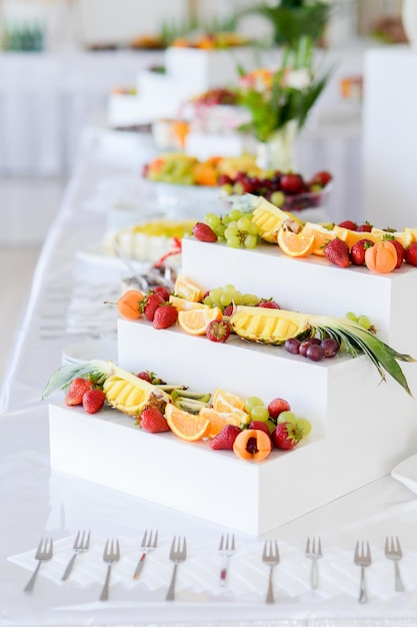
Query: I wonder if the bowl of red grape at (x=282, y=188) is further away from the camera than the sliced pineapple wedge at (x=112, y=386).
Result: Yep.
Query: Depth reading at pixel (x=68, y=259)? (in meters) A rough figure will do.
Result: ~4.1 m.
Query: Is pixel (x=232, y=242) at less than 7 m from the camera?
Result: Yep.
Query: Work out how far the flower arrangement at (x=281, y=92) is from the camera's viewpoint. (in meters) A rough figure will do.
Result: ~5.0 m.
